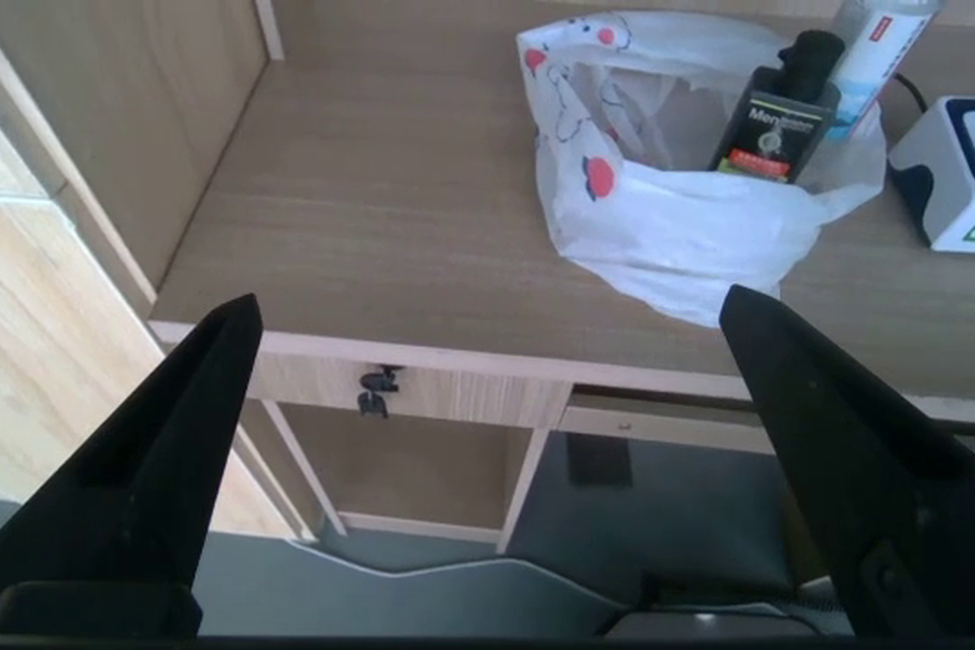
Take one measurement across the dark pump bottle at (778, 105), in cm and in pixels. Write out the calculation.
True size ≈ 6.2 cm
Edges: (745, 89), (826, 129)
Size in pixels = √((826 − 745)² + (129 − 89)²) = 90 px
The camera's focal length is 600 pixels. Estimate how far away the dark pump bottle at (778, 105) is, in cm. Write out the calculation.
Distance from the camera = focal length × true size ÷ size in pixels = 600 × 6.2 ÷ 90 = 41.3 cm
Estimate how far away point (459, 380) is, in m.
0.471
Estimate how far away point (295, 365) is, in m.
0.473
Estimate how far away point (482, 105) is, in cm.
55.2
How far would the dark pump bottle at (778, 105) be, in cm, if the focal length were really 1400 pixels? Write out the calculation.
Distance from the camera = focal length × true size ÷ size in pixels = 1400 × 6.2 ÷ 90 = 96.4 cm
